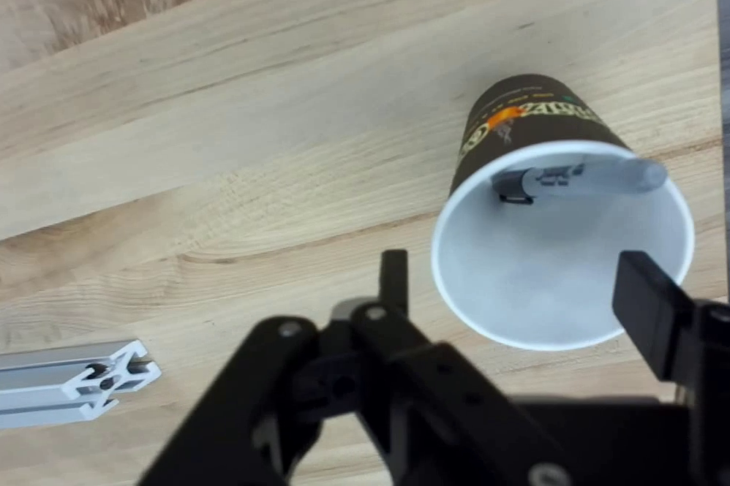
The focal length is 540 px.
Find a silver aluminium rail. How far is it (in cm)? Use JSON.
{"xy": [42, 387], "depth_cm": 36.0}
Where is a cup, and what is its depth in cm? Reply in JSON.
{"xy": [537, 117], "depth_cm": 19.6}
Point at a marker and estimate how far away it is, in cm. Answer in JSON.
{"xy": [582, 178], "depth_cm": 18.4}
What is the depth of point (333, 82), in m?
0.27
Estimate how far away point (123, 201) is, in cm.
31.4
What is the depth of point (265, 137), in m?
0.29
